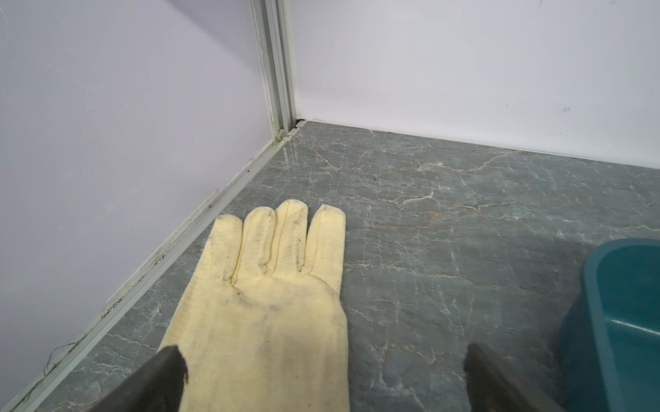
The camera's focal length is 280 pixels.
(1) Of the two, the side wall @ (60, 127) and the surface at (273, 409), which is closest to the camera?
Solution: the surface at (273, 409)
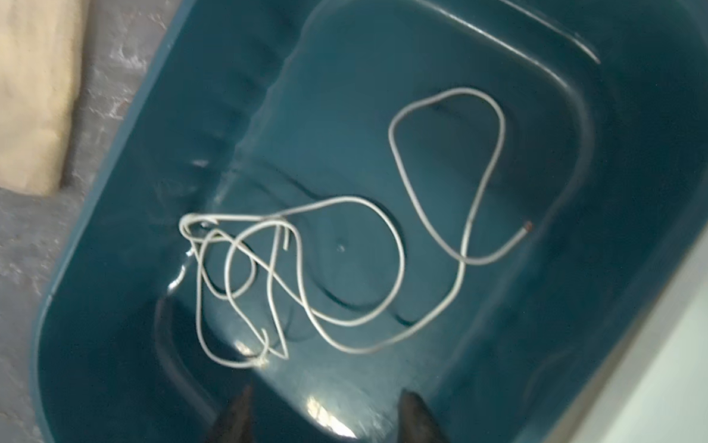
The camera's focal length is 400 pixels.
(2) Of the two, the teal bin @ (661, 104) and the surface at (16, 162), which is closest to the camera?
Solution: the teal bin @ (661, 104)
